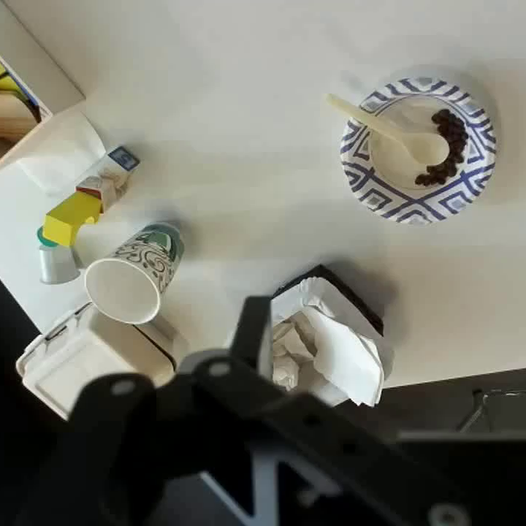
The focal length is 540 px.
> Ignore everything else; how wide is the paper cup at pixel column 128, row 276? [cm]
7.6 centimeters
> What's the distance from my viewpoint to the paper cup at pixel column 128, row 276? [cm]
60.7 centimeters
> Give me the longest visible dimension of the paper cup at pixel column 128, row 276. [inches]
4.7 inches
